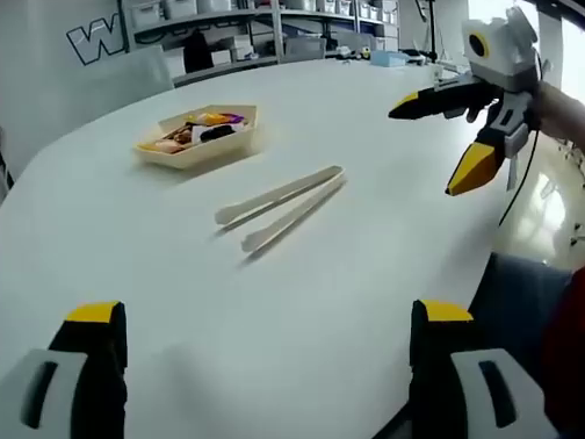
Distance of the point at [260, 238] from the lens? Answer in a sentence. Seen from the camera, the point at [260, 238] lies at a depth of 19.6 cm.
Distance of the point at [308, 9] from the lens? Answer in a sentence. Seen from the camera, the point at [308, 9] lies at a depth of 210.0 cm.
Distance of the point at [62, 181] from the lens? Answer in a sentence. Seen from the camera, the point at [62, 181] lies at a depth of 32.0 cm.
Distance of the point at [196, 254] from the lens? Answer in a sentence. Seen from the camera, the point at [196, 254] lies at a depth of 19.2 cm.
